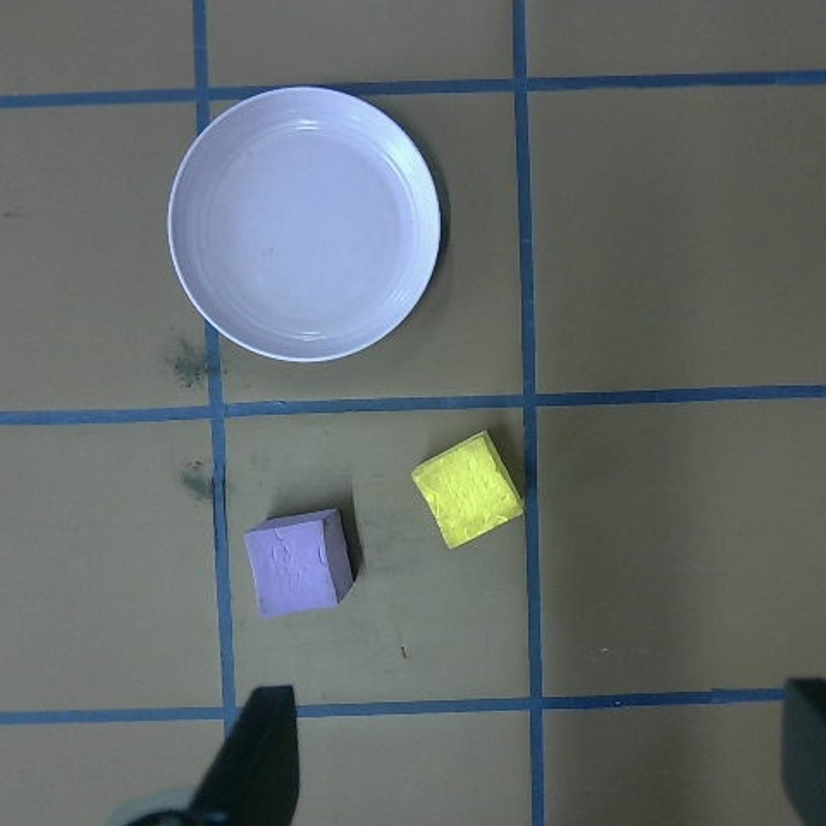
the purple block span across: 7.2 cm
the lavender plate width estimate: 20.0 cm
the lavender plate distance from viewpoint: 60.4 cm
